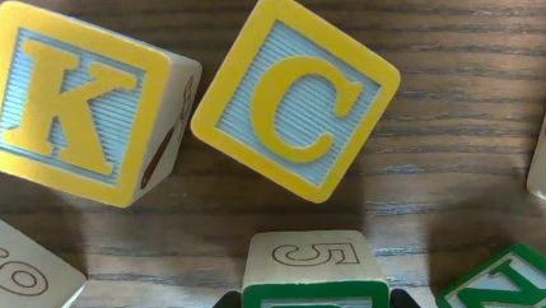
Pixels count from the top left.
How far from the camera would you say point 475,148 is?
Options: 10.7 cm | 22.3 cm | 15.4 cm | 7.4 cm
10.7 cm
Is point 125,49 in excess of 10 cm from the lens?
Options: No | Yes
No
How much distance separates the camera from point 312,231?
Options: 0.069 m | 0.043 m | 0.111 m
0.111 m
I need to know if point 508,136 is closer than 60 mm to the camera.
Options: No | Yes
No
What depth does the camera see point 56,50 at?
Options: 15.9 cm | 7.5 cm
7.5 cm
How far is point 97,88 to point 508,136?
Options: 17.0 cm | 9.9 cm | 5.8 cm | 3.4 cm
9.9 cm
